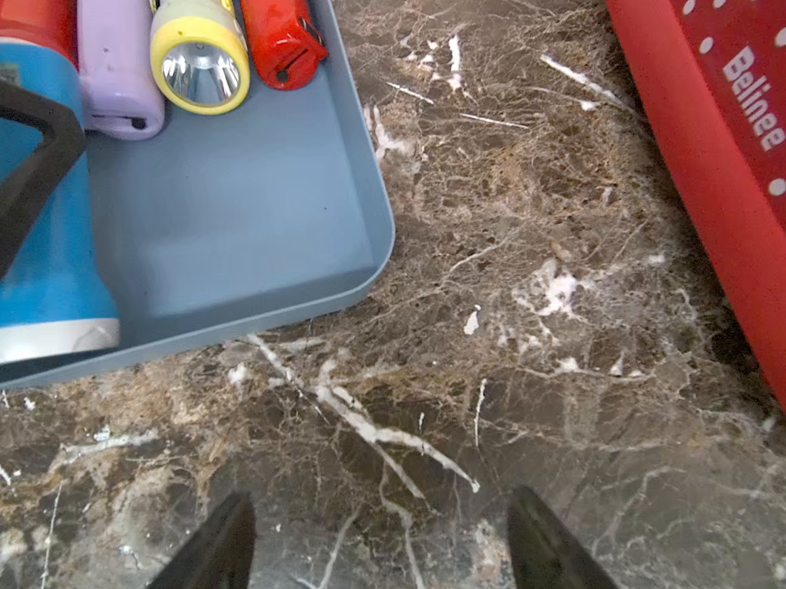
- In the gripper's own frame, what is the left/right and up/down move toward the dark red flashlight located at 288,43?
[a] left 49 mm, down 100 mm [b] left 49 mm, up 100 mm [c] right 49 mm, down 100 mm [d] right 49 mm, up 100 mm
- [b]
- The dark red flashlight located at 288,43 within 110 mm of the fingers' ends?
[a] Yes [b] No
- [b]
